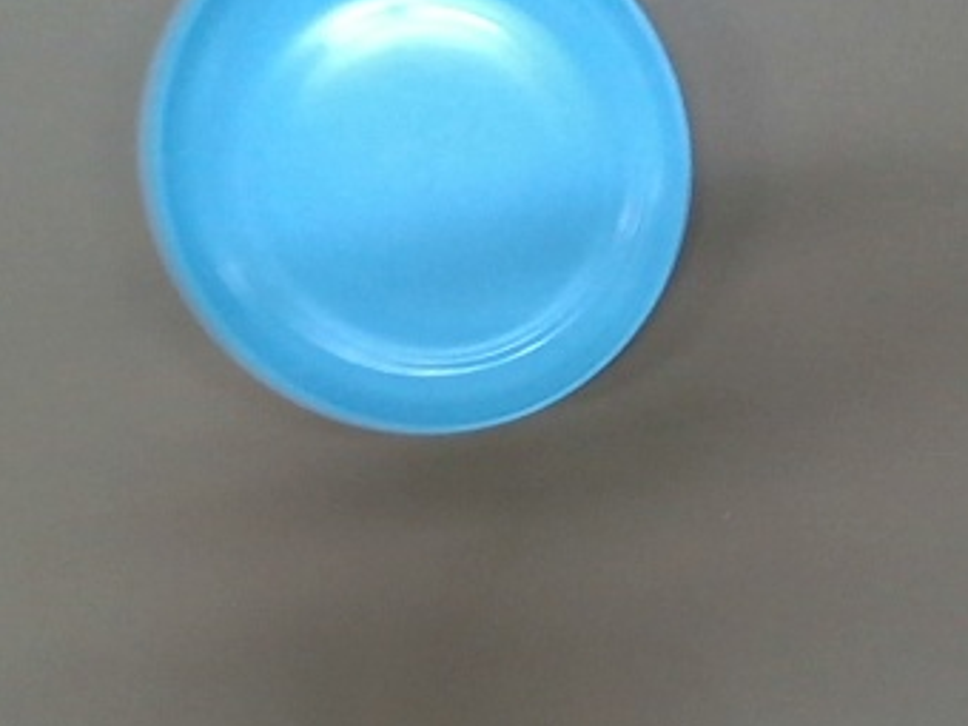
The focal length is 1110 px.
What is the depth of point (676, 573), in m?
0.488
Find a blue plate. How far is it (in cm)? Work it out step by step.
Pixel: (414, 126)
Edge pixels: (140, 158), (687, 158)
Apparent size = 687 - 140 = 547 px
Actual size ≈ 19.7 cm
Distance = focal length · actual size / apparent size = 1110 · 19.7 / 547 = 40.0 cm
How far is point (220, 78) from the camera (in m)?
0.399
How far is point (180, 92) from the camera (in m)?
0.394
